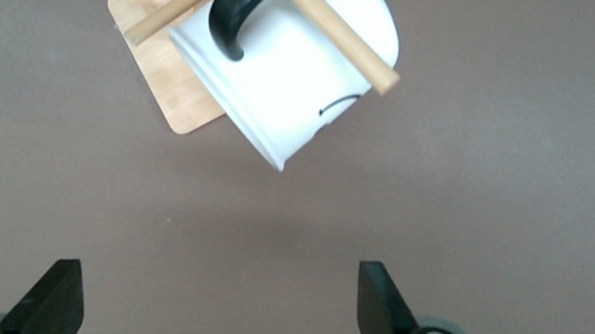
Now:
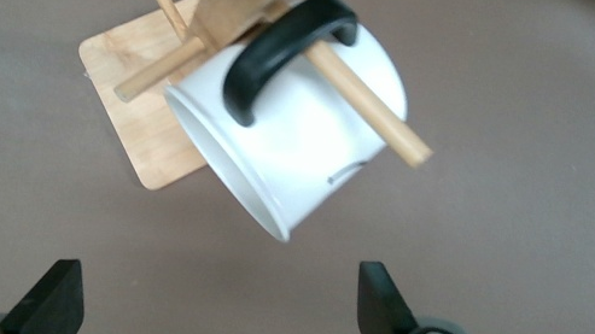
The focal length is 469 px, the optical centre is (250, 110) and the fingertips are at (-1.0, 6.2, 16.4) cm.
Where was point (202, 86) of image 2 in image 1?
[196, 25]
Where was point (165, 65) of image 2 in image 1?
[172, 10]
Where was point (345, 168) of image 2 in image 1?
[337, 100]
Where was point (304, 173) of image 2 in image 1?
[295, 105]
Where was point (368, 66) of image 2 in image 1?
[352, 0]
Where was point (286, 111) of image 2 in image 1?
[273, 45]
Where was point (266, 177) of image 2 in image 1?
[256, 109]
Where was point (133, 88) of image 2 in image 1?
[141, 32]
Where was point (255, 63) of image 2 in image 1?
out of view
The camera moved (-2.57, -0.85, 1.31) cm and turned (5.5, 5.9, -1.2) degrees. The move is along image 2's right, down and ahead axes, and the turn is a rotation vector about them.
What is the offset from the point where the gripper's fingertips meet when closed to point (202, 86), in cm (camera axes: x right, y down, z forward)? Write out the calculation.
Same point in image 1: (196, 25)
Lens distortion: small
Corrected for the turn = (196, 25) rotated by (-5.5, -5.9, 1.2) degrees = (149, 68)
Disparity in x = 149 - 202 = -53 px
Pixels from centre = 149 - 250 = -101 px
Depth = (focal length × move right - pixels from centre × move ahead) / disparity = (469 × (-2.57) - (-101) × 1.31) / (-53) = (-1205.33 - (-132.31)) / (-53) = -1073.02 / (-53) = 20.2 cm
Right of the camera = (x - centre x) × depth / focal length = (202 - 250) × 20.2 / 469 = -2.1 cm
Down from the camera = (y - centre y) × depth / focal length = (86 - 110) × 20.2 / 469 = -1.0 cm
Offset = (right, down, depth) - fingertips = (-2.1, -1.0, 20.2) - (-1.0, 6.2, 16.4) = (-1.1, -7.2, 3.8) cm
Would the fingertips close on that exact spot? no
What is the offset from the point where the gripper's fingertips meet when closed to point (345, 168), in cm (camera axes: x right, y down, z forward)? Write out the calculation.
Same point in image 1: (337, 100)
Lens distortion: small
Corrected for the turn = (337, 100) rotated by (-5.5, -5.9, 1.2) degrees = (288, 146)
Disparity in x = 288 - 345 = -57 px
Pixels from centre = 288 - 250 = 38 px
Depth = (focal length × move right - pixels from centre × move ahead) / disparity = (469 × (-2.57) - 38 × 1.31) / (-57) = (-1205.33 - 49.78) / (-57) = -1255.11 / (-57) = 22.0 cm
Right of the camera = (x - centre x) × depth / focal length = (345 - 250) × 22.0 / 469 = 4.5 cm
Down from the camera = (y - centre y) × depth / focal length = (168 - 110) × 22.0 / 469 = 2.7 cm
Offset = (right, down, depth) - fingertips = (4.5, 2.7, 22.0) - (-1.0, 6.2, 16.4) = (5.5, -3.5, 5.6) cm
Would the fingertips close on that exact spot? no
